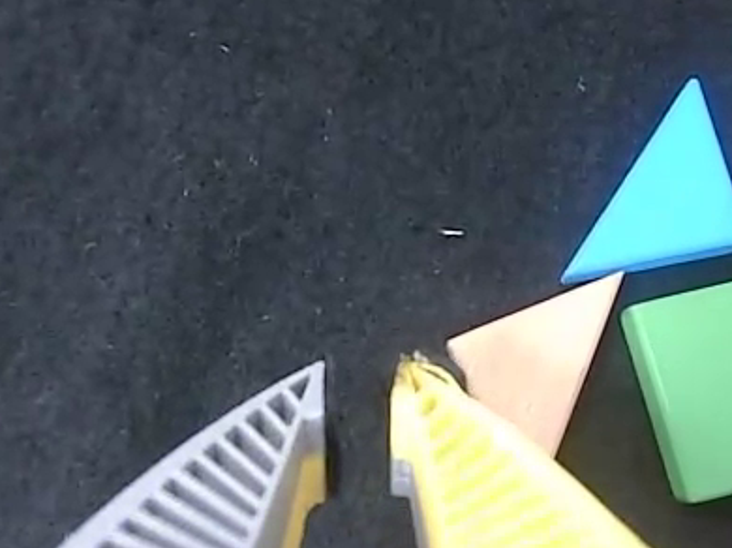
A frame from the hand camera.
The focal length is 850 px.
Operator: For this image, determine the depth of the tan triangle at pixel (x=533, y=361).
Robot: The tan triangle at pixel (x=533, y=361) sits about 5.8 in away.
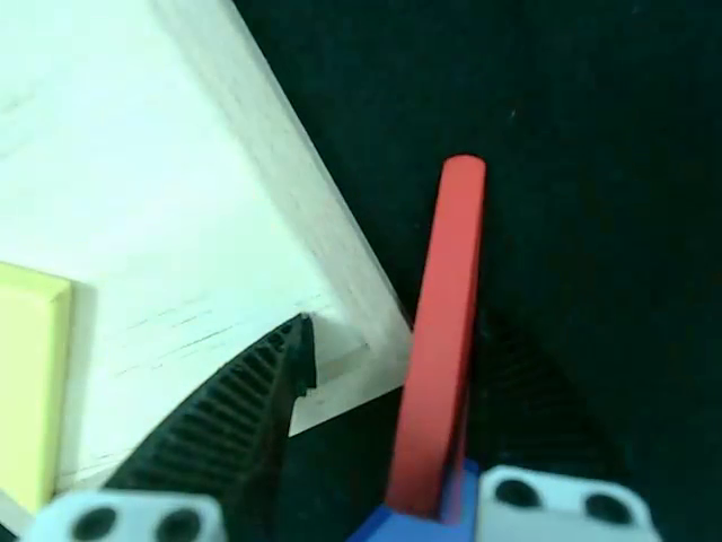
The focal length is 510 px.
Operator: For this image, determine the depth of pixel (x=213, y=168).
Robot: Pixel (x=213, y=168) sits about 4.4 in away.
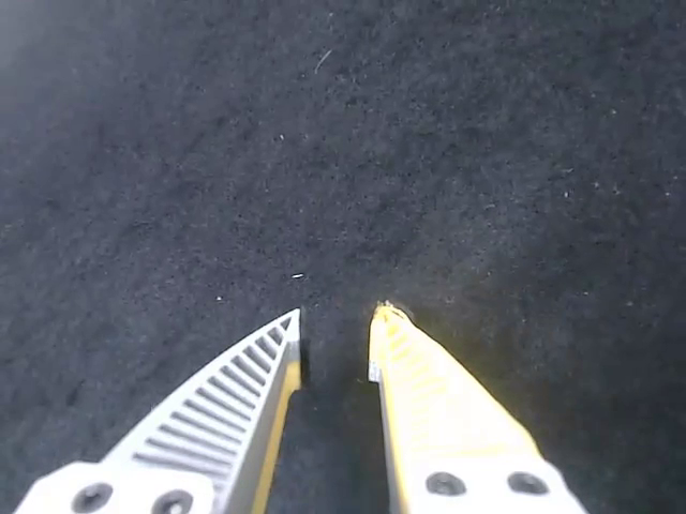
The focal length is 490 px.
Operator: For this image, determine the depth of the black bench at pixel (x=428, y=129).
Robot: The black bench at pixel (x=428, y=129) sits about 5.8 in away.
